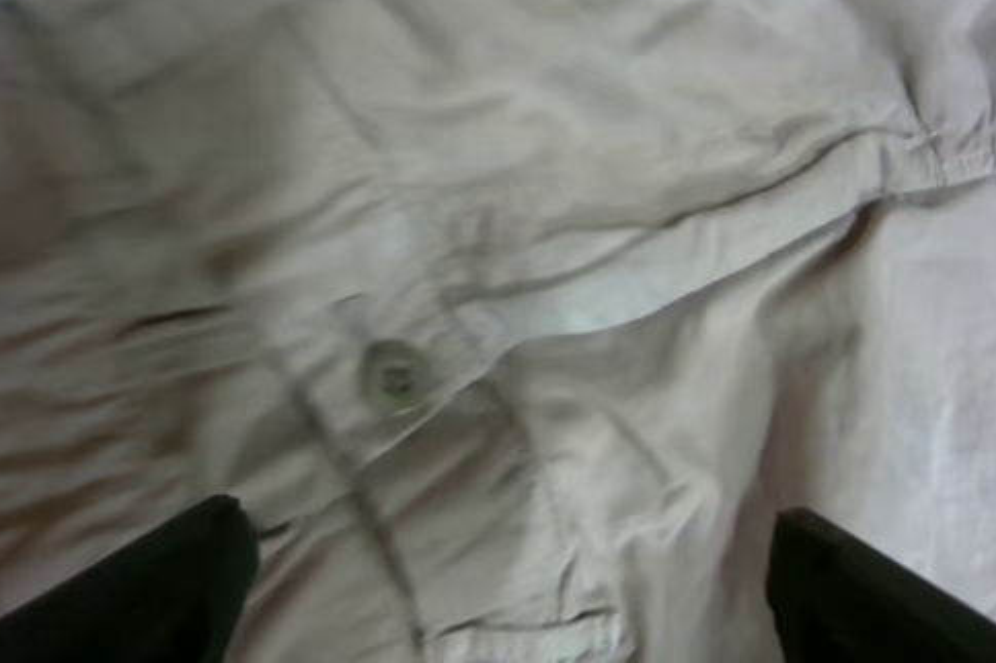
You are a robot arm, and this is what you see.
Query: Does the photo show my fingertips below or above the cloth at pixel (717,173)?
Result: below
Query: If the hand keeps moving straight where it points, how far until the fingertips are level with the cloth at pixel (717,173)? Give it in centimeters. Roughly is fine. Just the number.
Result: 11
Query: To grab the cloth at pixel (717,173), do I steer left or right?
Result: right
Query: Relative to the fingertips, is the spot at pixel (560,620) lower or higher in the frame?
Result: lower
